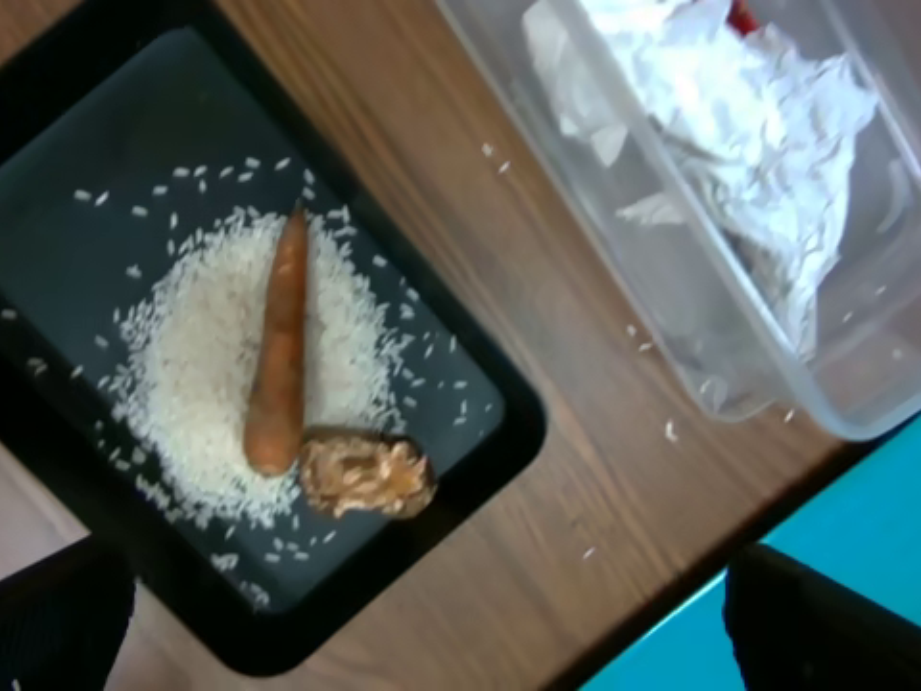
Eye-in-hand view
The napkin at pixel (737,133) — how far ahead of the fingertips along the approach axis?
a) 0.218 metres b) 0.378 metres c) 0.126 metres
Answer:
a
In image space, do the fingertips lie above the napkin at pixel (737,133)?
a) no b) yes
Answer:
a
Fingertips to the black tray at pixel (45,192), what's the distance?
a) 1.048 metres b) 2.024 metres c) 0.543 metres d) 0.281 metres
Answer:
d
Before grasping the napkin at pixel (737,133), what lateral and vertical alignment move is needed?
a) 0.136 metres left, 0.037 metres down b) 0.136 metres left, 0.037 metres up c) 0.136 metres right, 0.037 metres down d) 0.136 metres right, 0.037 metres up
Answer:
d
